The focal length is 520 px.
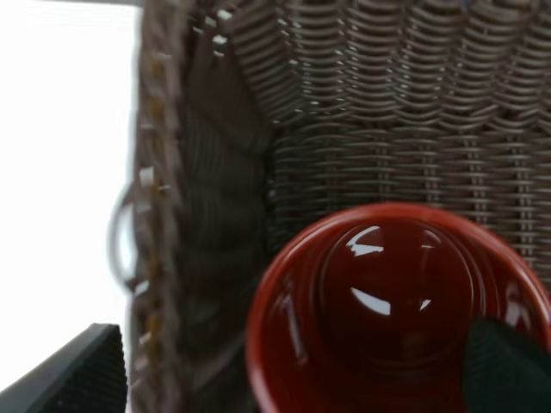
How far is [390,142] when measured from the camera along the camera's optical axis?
0.775ft

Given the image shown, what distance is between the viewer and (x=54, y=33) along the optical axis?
239 millimetres

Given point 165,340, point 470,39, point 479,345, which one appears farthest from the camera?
point 470,39

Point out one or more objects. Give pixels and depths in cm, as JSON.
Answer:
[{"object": "red cup", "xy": [396, 301], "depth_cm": 21.8}]

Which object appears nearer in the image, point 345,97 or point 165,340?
point 165,340

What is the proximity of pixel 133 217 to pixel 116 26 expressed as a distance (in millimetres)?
124

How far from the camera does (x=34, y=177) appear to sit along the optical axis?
24.0cm

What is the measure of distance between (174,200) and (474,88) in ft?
0.435

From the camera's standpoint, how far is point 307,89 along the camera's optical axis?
8.74 inches

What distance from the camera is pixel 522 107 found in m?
0.224

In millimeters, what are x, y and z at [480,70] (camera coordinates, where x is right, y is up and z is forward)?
(77, 54, 204)

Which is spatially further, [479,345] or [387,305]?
[387,305]

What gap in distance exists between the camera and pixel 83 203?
23.9cm

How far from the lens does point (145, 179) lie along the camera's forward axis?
15.7 cm

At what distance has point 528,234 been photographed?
23.3 centimetres

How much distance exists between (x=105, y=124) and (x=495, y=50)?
16.6 cm

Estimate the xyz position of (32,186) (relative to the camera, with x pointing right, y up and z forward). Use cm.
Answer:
(-11.3, 1.1, 23.9)

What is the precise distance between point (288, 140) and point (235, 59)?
0.176 feet
